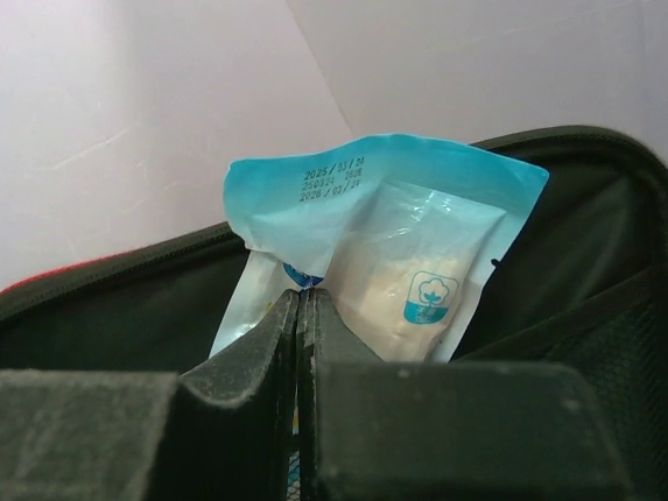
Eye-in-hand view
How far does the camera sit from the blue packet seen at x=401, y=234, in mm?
about 143 mm
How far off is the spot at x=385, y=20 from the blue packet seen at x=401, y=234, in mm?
about 464 mm
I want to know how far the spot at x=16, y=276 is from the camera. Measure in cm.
about 49.7 cm
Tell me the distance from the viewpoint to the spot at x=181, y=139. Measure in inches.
about 22.4 in
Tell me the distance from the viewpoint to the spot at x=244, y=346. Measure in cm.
about 9.3 cm
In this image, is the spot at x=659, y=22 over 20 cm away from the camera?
yes
